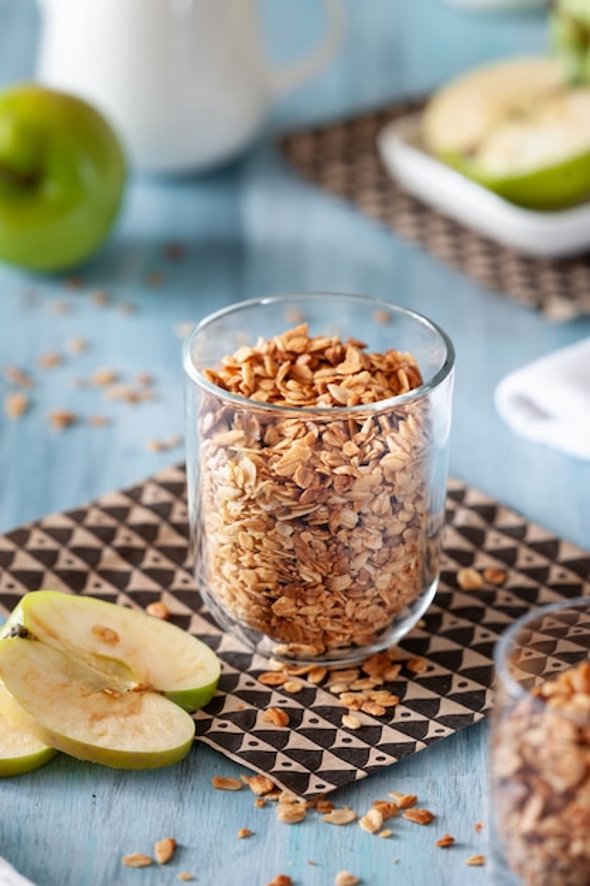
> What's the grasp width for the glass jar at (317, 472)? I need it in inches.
3.0
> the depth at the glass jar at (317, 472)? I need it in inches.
22.7
